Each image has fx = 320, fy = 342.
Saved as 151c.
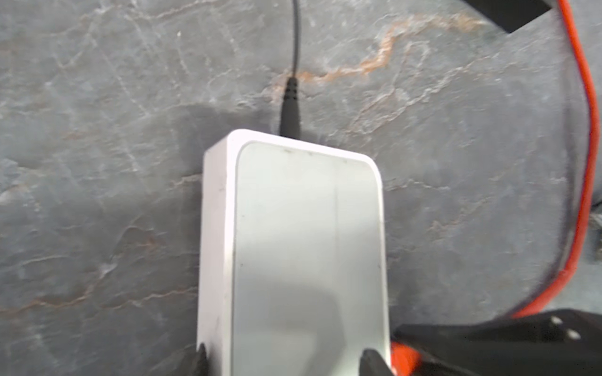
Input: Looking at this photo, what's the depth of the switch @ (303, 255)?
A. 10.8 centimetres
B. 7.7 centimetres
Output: A.
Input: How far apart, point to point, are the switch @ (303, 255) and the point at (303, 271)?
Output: 0.5 centimetres
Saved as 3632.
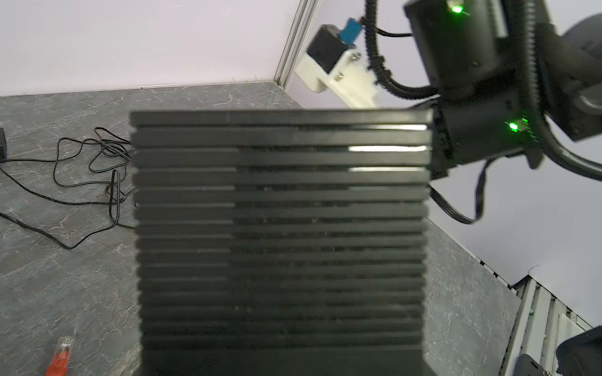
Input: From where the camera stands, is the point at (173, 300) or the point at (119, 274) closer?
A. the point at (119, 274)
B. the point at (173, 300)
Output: B.
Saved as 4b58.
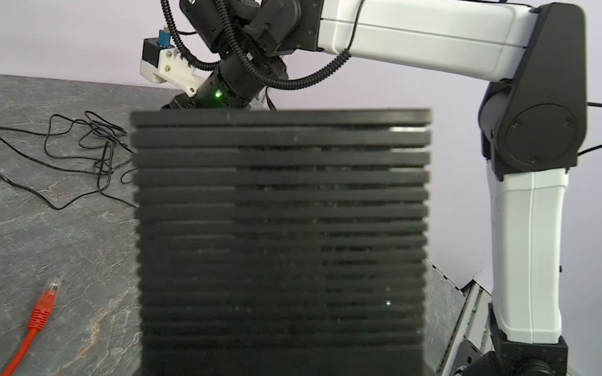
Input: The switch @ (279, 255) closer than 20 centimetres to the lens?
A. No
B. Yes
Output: B.
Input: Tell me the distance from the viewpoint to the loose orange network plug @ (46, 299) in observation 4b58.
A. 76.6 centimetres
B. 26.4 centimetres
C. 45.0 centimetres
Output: B.
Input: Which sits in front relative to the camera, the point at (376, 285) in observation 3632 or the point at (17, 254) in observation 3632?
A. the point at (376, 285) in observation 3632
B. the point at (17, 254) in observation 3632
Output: A.
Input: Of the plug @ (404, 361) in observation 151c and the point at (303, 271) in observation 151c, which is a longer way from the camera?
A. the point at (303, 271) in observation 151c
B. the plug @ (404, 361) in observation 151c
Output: B.
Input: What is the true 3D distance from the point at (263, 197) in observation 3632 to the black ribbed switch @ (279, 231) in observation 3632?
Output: 0.7 centimetres
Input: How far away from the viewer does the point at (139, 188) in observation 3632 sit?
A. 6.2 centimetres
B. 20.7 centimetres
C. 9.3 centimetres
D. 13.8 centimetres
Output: A.
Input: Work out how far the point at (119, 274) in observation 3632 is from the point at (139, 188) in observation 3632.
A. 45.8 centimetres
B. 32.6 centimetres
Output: B.
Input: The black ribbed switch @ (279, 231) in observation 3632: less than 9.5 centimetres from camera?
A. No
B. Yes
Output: B.
